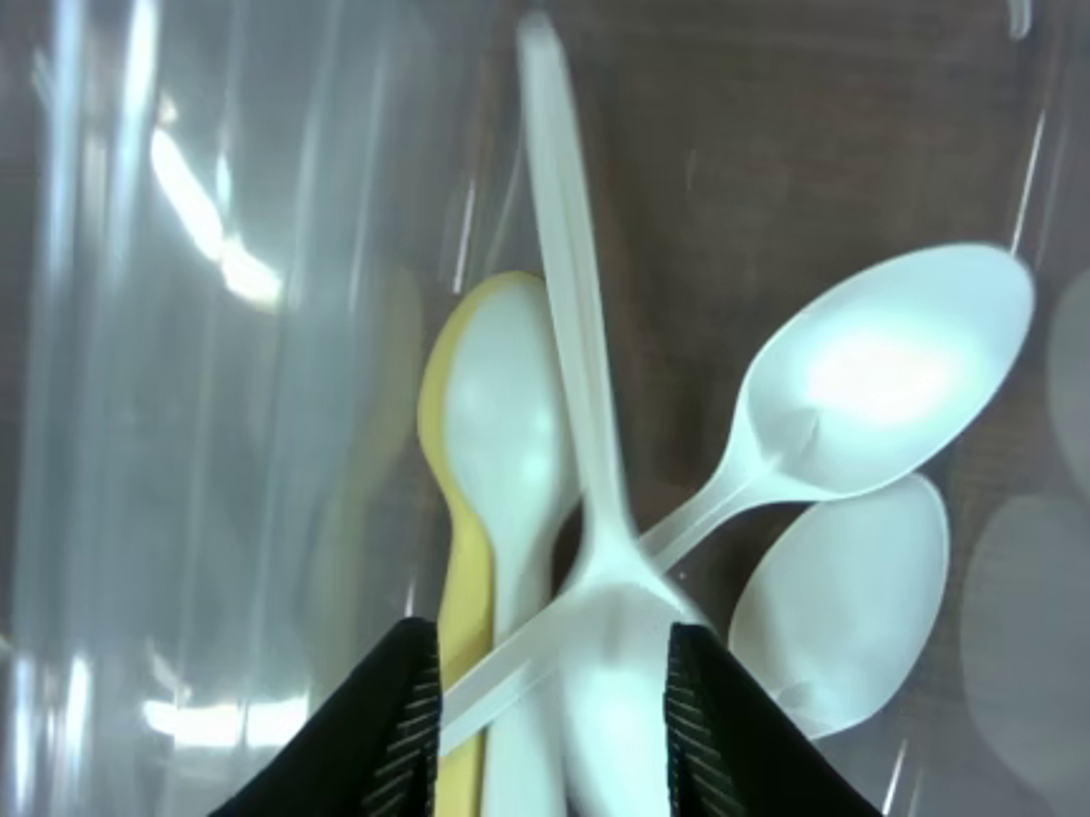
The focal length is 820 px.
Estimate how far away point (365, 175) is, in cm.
18.9
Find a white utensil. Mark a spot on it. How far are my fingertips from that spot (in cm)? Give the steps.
Where the fingertips would meet: at (549, 660), depth ≈ 9.5 cm
White utensil: at (838, 610), depth ≈ 16.7 cm
Forward = object depth − fingertip depth = 16.7 − 9.5 = 7.2 cm
Right of the fingertips ≈ 5.9 cm
Down from the fingertips ≈ 1.7 cm
Distance = √(forward² + right² + down²) = √(7.2² + 5.9² + 1.7²) = 9.5 cm
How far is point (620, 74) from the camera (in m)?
0.176
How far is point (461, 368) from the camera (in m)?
0.179
